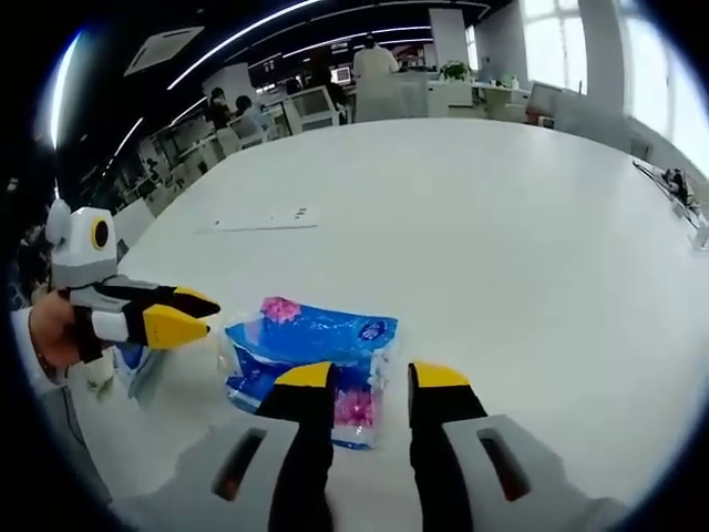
Say the depth of point (410,91). Around 108.8 cm
For point (555,339) and point (298,101), whose distance to the camera is larger? Point (298,101)
So how far away from us is point (218,272) in this picture? Around 28.2 cm
the camera and point (414,307) more than 9.1 cm apart? Write 1 for yes and 0 for no. 1
